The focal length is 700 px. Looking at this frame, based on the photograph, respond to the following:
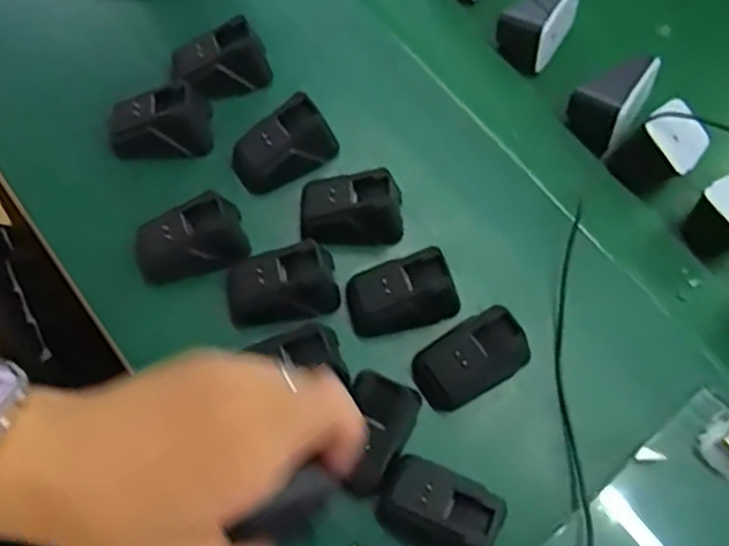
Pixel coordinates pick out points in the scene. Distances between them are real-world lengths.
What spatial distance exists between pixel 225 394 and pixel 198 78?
11.49 inches

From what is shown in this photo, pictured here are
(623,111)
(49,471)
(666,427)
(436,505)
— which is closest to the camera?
(49,471)

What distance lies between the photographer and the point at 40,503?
0.869 ft

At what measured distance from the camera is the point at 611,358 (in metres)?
0.45

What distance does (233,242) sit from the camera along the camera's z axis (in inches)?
17.34

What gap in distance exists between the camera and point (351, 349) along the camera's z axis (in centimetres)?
45.0

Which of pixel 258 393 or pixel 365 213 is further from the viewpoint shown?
pixel 365 213

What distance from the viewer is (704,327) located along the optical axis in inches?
18.89

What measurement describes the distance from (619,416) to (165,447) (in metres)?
0.29

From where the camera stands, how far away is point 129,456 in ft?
0.87

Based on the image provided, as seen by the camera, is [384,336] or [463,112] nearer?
[384,336]

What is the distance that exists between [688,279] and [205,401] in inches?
14.16

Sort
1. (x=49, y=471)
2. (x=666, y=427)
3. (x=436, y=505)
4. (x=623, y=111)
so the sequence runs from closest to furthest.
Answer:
(x=49, y=471) < (x=436, y=505) < (x=666, y=427) < (x=623, y=111)

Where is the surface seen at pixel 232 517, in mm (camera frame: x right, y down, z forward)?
(-52, 96, 273)

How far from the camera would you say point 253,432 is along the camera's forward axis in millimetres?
273

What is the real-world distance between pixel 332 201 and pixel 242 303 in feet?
0.29

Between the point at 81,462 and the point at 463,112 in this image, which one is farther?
the point at 463,112

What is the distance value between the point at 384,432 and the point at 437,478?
0.04 m

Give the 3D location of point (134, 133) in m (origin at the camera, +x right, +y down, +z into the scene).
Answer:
(-0.157, -0.096, 0.476)

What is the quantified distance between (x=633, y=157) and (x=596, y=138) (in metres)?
0.04

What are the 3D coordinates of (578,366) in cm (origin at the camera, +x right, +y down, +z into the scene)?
(13.5, 5.9, 44.9)

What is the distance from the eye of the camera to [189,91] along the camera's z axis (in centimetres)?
47.5

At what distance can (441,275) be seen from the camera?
43.3cm
